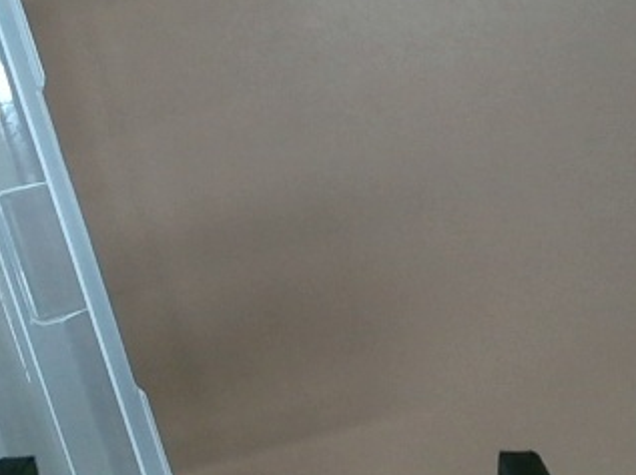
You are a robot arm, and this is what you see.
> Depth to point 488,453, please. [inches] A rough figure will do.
~27 inches
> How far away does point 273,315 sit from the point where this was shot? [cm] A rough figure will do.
~66 centimeters
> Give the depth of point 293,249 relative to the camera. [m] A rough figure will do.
~0.65 meters
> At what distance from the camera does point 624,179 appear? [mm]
~630 millimeters
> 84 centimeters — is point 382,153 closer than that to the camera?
Yep
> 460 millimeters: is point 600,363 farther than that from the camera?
Yep
